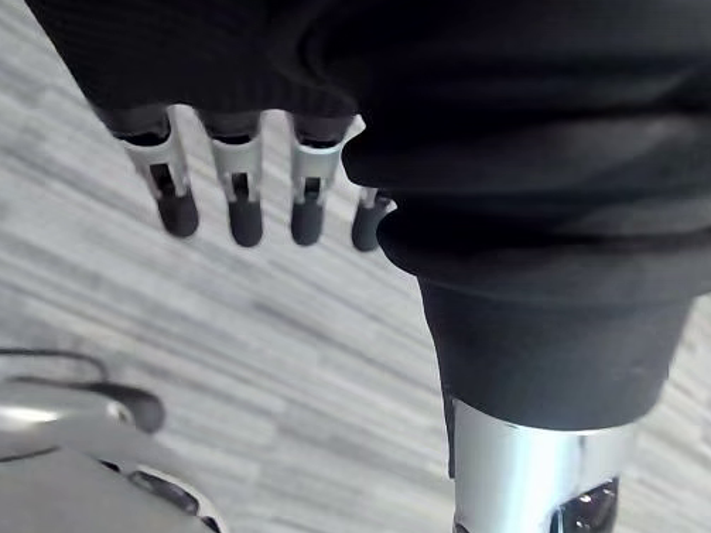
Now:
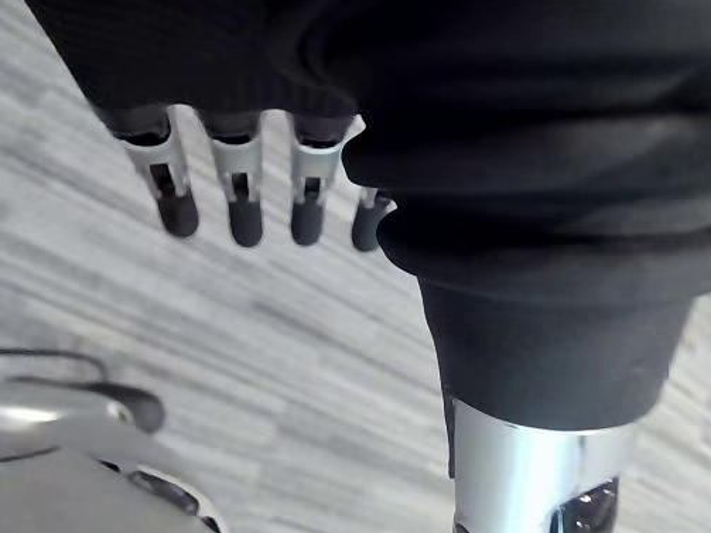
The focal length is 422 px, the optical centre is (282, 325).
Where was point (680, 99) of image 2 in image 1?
on the gripper
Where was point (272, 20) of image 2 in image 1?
on the gripper
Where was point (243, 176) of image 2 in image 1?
on the gripper
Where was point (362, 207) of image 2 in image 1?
on the gripper
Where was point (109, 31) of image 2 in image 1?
on the gripper
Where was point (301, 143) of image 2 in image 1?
on the gripper
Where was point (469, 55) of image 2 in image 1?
on the gripper
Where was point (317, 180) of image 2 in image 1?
on the gripper
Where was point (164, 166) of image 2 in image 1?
on the gripper
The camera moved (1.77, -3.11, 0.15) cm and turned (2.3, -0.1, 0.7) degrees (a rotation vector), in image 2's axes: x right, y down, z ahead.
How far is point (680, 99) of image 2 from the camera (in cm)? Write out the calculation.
Match in image 1: it moves with the camera, so can't triangulate
Depth ≈ 4.7 cm
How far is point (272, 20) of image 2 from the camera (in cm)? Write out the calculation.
Match in image 1: it moves with the camera, so can't triangulate
Depth ≈ 6.4 cm
